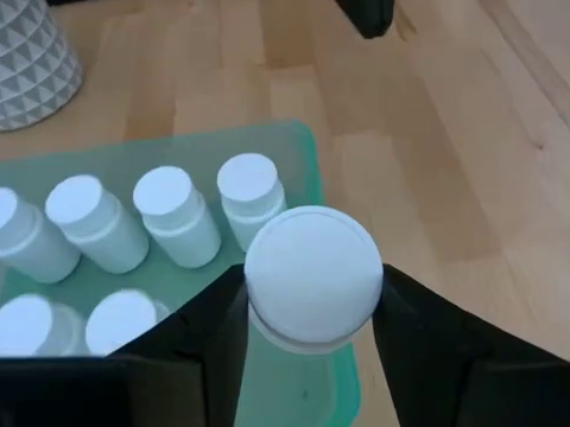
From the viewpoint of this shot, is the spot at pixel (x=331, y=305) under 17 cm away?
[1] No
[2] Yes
[2] Yes
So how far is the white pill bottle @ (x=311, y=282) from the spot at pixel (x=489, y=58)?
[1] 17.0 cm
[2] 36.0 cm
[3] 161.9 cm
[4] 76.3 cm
[2] 36.0 cm
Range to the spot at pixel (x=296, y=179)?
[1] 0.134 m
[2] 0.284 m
[2] 0.284 m
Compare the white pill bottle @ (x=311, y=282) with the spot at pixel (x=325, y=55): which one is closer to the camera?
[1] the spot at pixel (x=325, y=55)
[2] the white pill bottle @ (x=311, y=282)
[2] the white pill bottle @ (x=311, y=282)
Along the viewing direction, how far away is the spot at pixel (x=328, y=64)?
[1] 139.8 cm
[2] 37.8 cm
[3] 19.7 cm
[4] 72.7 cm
[2] 37.8 cm
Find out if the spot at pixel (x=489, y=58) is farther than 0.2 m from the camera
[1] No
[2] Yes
[2] Yes
